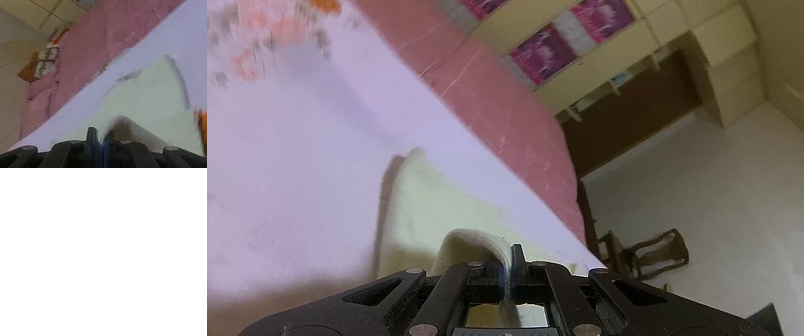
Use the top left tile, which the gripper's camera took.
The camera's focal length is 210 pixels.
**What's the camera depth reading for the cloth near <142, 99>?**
roughly 27.2 cm

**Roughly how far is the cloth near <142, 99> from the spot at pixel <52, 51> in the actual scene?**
roughly 174.6 cm

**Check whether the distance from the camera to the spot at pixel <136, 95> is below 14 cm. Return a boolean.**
false

